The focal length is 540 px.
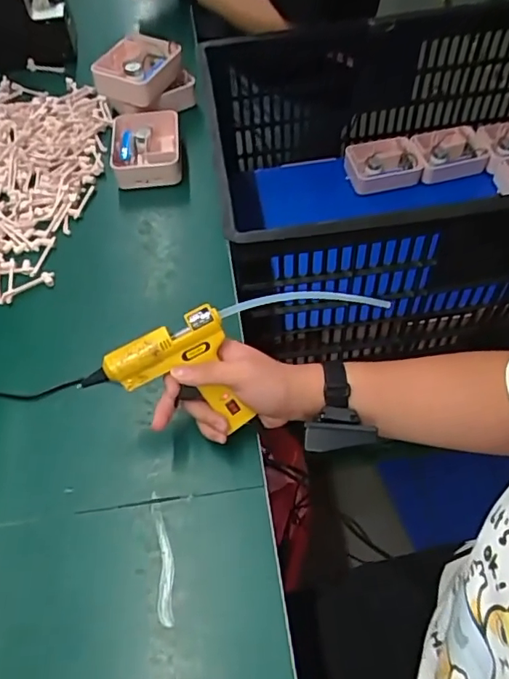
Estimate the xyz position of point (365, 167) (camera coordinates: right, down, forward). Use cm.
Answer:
(20.9, -32.5, 101.6)

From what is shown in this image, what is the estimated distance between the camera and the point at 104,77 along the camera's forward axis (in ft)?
2.67

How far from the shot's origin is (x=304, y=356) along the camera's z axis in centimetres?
86.2

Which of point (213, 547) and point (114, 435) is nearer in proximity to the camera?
point (213, 547)

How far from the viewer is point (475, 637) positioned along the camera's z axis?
379 millimetres

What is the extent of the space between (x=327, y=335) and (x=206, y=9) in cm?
64.5

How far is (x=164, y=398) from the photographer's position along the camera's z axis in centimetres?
51.7

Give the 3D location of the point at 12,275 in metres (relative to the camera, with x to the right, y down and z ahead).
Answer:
(-0.317, -0.083, 0.704)

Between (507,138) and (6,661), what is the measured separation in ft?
3.63

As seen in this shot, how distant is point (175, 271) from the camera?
704 mm

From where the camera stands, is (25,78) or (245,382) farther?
(25,78)

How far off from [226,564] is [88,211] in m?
0.53

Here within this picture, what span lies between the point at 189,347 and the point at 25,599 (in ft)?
0.94

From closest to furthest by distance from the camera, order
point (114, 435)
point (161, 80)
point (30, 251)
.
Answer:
point (114, 435)
point (30, 251)
point (161, 80)

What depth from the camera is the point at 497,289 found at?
2.575ft

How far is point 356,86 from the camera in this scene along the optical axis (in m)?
1.09

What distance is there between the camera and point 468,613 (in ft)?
1.26

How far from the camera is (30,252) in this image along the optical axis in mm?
729

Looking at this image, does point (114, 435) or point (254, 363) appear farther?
point (114, 435)

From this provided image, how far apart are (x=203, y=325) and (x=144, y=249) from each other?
10.27 inches

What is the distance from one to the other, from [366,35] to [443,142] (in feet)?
0.80

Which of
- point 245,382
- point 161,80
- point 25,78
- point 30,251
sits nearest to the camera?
point 245,382

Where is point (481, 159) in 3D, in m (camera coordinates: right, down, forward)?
(0.422, -0.335, 1.001)
